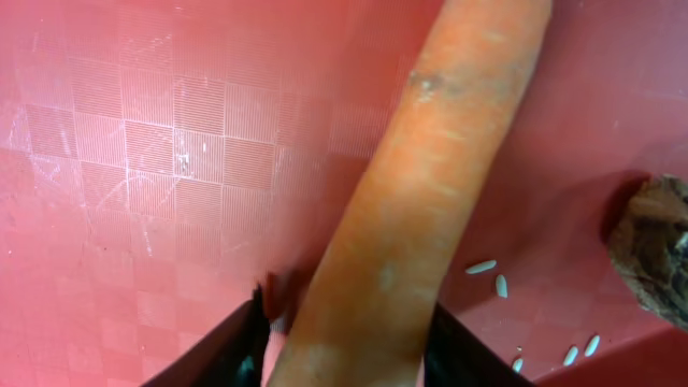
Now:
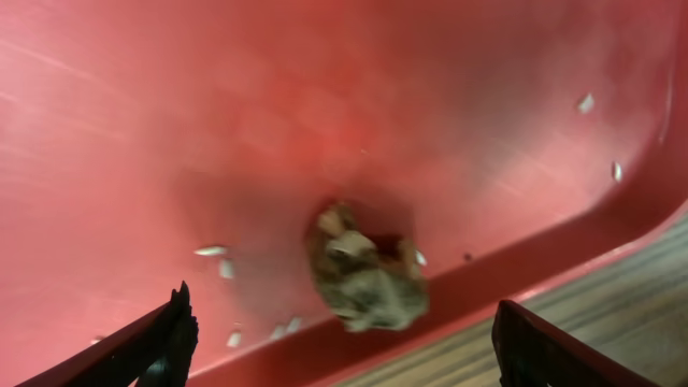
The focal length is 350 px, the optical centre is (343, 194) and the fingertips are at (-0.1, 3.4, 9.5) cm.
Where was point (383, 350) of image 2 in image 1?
out of view
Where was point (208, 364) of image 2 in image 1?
out of view
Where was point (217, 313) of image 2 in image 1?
[495, 338]
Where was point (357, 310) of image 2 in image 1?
out of view
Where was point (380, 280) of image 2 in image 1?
out of view
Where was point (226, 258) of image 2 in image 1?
[502, 274]
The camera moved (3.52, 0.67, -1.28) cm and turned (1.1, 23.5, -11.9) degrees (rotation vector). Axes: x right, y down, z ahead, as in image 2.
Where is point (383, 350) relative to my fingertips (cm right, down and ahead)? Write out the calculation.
Match in image 1: out of view, so can't triangulate
Depth by eye ≈ 12.2 cm
Right of the camera = (x − centre x) × depth / focal length = (383 − 343) × 12.2 / 350 = 1.4 cm
Down from the camera = (y − centre y) × depth / focal length = (350 − 194) × 12.2 / 350 = 5.4 cm
From the fingertips = (right, down, depth) − fingertips = (1.4, 5.4, 12.2) − (-0.1, 3.4, 9.5) = (1.5, 2.0, 2.7) cm
Between the fingers? no
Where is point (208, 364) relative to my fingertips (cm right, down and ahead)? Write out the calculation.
Match in image 1: out of view, so can't triangulate
Depth by eye ≈ 12.7 cm
Right of the camera = (x − centre x) × depth / focal length = (208 − 343) × 12.7 / 350 = -4.9 cm
Down from the camera = (y − centre y) × depth / focal length = (364 − 194) × 12.7 / 350 = 6.2 cm
From the fingertips = (right, down, depth) − fingertips = (-4.9, 6.2, 12.7) − (-0.1, 3.4, 9.5) = (-4.8, 2.8, 3.2) cm
Between the fingers? no
